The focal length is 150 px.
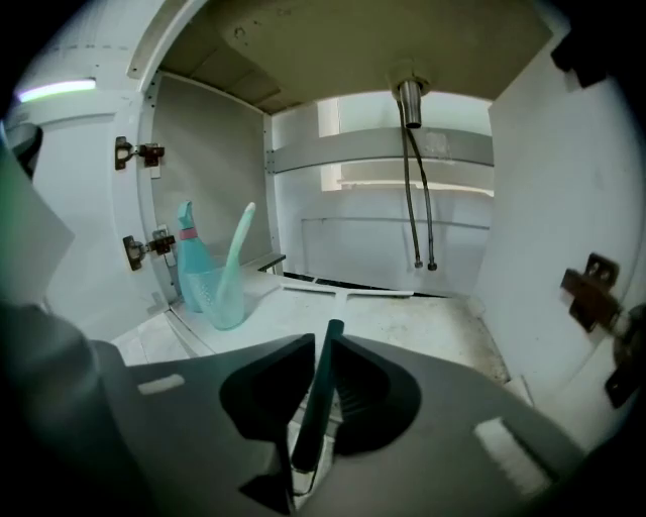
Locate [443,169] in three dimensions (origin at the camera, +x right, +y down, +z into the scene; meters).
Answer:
(0.403, -0.306, 0.394)

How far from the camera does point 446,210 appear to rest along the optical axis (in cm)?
36.2

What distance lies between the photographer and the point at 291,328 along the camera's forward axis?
200 millimetres

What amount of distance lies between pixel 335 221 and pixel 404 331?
0.411 metres

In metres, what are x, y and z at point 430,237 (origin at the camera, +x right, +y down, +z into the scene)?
(0.258, -0.052, 0.327)

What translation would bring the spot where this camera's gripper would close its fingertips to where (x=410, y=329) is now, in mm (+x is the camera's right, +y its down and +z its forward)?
(126, 45, 78)

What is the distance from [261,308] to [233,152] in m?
0.437

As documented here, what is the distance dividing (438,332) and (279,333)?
0.220 m

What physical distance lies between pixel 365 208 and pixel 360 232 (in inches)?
3.20

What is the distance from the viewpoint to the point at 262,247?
0.525 meters

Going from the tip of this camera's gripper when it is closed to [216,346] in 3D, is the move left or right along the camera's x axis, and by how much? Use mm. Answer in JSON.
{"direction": "left", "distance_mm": 133}

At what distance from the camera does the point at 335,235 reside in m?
0.536

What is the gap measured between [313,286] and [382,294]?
0.131 metres

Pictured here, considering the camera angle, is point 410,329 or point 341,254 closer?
point 410,329

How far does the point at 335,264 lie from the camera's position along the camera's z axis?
0.574m

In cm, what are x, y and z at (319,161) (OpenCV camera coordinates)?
(-1.6, -30.6, 42.6)

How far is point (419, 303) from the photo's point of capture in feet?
0.768

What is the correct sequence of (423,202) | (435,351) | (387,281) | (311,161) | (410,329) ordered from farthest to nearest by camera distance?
(387,281)
(311,161)
(423,202)
(410,329)
(435,351)

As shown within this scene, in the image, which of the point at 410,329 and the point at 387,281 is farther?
the point at 387,281

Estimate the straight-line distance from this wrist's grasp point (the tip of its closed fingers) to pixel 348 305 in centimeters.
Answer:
15.0

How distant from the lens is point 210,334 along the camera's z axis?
6.88 inches

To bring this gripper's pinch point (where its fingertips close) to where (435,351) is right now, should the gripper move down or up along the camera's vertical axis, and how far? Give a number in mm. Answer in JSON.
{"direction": "down", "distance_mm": 59}

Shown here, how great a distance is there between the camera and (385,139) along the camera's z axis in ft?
1.090

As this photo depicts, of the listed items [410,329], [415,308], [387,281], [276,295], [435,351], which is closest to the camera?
[435,351]

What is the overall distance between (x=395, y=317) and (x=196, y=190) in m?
0.489

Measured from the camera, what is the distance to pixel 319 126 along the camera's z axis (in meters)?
0.419

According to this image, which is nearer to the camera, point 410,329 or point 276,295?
point 410,329
